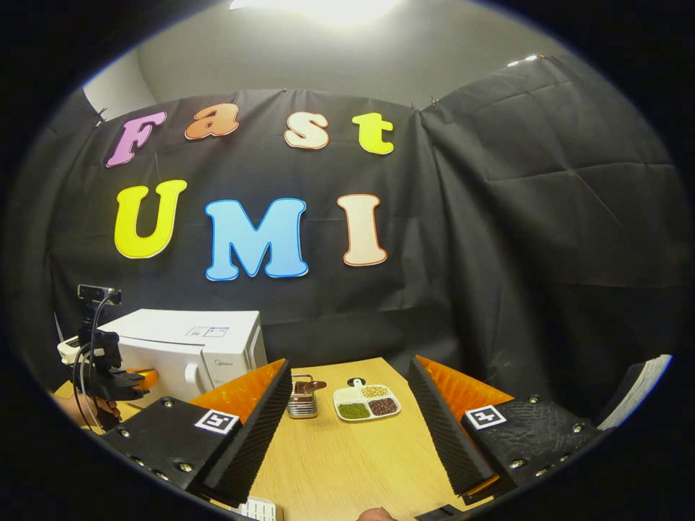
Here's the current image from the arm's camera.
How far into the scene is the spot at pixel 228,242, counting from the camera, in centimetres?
Approx. 69.2 cm
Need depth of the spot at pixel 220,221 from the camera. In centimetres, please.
Approx. 68.5 cm
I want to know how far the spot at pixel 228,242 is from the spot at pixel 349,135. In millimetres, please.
Approx. 686 mm
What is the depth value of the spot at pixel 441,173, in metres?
Approx. 0.851 m
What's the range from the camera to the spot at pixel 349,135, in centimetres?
Approx. 85.3 cm
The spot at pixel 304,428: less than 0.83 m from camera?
Yes
